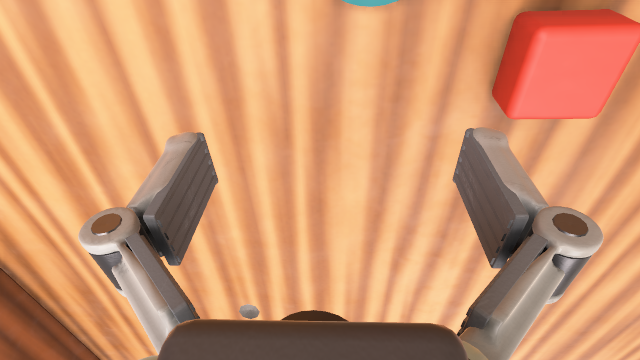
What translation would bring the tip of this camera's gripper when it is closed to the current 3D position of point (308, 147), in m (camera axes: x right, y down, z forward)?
(-0.015, -0.018, 0.160)

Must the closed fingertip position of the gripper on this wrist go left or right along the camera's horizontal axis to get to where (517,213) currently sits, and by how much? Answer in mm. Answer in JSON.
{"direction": "right", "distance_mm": 48}

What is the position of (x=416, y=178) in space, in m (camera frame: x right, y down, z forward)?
(0.087, -0.001, 0.313)

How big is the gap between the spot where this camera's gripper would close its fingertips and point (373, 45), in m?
0.134

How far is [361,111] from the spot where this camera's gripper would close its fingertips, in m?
0.144

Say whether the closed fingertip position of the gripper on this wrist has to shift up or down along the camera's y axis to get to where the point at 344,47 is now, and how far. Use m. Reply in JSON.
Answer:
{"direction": "up", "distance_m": 0.082}

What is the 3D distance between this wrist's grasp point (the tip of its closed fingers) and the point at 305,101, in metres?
0.142

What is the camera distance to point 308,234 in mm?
371

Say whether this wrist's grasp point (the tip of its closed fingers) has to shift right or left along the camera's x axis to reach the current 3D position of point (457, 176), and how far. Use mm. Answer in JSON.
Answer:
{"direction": "right", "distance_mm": 48}

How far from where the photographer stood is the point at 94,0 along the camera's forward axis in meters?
0.226

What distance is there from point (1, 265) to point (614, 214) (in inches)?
27.48

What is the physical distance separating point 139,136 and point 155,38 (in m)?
0.092

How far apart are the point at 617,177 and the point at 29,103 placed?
499 millimetres

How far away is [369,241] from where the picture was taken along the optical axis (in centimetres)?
37.4

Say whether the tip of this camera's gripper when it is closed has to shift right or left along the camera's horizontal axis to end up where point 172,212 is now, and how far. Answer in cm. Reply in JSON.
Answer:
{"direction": "left", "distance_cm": 5.1}

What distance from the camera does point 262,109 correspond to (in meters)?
0.274

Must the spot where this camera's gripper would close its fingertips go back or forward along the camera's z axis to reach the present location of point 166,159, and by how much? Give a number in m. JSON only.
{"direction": "back", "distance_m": 0.019}

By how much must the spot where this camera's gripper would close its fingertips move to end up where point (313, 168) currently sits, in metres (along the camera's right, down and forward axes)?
(-0.011, 0.000, 0.175)

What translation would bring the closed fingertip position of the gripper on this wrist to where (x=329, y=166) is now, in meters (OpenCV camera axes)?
(0.004, -0.002, 0.172)

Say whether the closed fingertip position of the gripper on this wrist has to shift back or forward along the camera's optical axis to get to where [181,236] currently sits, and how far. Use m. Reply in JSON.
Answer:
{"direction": "back", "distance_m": 0.023}
